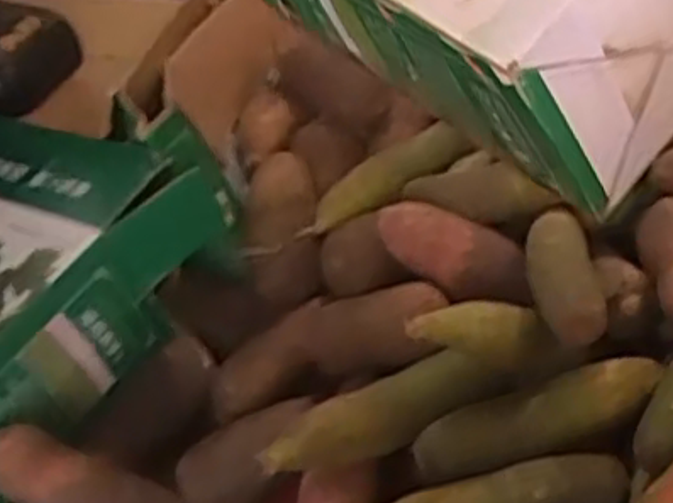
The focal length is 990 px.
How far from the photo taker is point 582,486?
2.416 ft

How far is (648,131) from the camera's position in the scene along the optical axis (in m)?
0.483

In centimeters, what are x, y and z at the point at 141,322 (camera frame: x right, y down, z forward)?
(-16.4, 6.1, 86.4)

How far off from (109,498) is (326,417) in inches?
6.96

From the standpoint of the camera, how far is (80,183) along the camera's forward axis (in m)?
0.883

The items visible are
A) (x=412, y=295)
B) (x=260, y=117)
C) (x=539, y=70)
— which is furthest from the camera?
(x=260, y=117)

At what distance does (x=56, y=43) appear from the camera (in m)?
1.113

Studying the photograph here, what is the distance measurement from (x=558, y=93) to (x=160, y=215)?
0.513m

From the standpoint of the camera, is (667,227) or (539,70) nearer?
(539,70)

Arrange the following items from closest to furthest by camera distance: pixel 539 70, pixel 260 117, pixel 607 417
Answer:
pixel 539 70, pixel 607 417, pixel 260 117

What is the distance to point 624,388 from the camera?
77.5 centimetres

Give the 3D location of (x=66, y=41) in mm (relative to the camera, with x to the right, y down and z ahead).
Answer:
(-295, -233, 1137)

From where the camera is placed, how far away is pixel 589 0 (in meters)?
0.401

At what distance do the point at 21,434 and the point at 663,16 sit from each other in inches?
21.81

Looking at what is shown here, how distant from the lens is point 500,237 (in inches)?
34.09

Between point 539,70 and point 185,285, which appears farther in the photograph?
point 185,285

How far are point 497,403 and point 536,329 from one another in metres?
0.068

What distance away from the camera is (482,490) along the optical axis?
0.744 m

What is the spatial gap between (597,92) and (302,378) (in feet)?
1.683

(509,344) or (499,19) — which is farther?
(509,344)

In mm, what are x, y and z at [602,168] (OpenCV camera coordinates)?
(132, -41, 478)

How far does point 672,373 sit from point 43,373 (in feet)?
1.610

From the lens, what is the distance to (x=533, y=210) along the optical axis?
91.1cm
